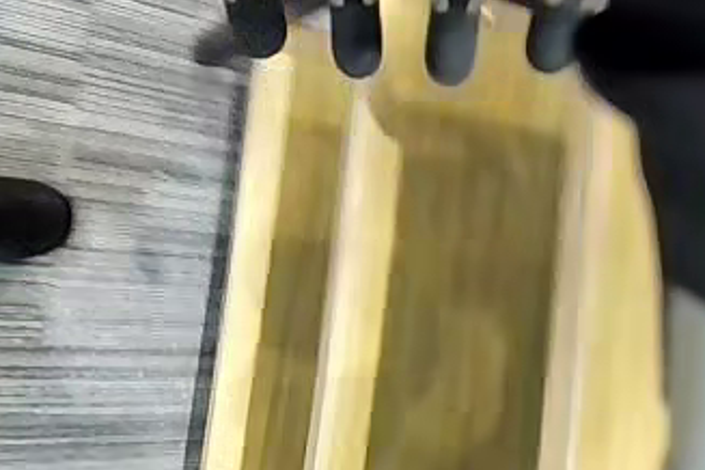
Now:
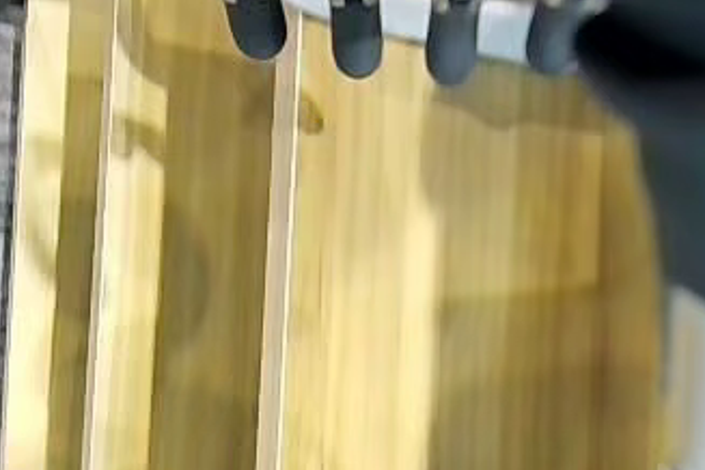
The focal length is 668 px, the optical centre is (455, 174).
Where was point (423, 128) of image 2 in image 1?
hidden
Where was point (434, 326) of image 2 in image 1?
hidden
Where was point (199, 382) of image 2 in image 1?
[411, 437]
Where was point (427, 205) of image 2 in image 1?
hidden
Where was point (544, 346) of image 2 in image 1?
out of view
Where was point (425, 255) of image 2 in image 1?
hidden
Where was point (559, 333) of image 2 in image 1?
out of view
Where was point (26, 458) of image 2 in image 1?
out of view
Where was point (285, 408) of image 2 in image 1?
out of view
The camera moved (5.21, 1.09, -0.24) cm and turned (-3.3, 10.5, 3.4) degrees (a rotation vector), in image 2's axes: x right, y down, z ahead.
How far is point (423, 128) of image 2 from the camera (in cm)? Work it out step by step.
In image 1: hidden, so can't triangulate
Depth by eye ≈ 24.0 cm
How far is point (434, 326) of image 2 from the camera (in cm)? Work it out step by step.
In image 1: hidden, so can't triangulate
Depth by eye ≈ 24.9 cm
